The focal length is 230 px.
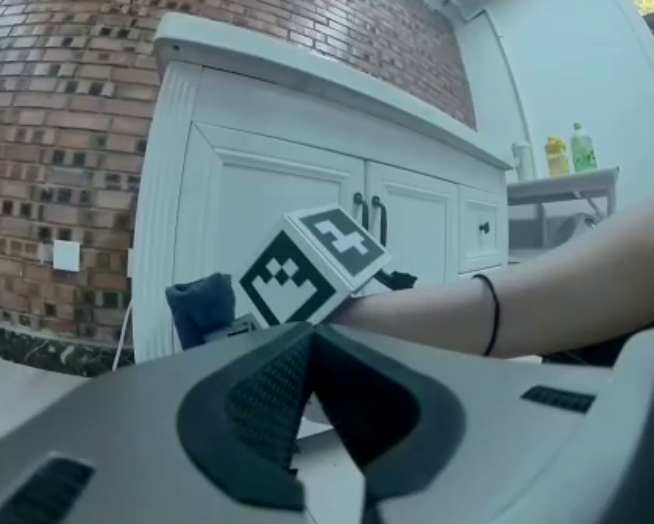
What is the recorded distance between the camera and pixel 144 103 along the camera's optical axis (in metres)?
0.553

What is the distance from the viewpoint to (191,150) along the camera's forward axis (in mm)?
260

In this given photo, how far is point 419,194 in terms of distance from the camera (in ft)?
1.580

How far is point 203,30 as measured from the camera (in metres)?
0.191

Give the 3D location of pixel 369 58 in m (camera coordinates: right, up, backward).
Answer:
(0.272, 1.153, -1.027)

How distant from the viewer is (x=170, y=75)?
0.732 feet

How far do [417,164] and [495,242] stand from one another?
0.506 metres

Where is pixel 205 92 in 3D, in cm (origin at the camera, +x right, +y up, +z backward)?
(-17.3, 23.2, -24.8)

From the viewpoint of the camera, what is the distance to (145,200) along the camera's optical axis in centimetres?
24.7

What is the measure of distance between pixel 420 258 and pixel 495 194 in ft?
1.662

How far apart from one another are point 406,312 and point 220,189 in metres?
0.275

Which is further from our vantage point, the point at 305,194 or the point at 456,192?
the point at 456,192

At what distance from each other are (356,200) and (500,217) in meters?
0.695

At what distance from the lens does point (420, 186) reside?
18.99 inches

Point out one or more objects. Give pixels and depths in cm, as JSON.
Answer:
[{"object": "cloth", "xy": [202, 308], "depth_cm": 22.7}]

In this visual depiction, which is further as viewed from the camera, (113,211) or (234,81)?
(113,211)

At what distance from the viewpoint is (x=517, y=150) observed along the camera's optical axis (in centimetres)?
99.6
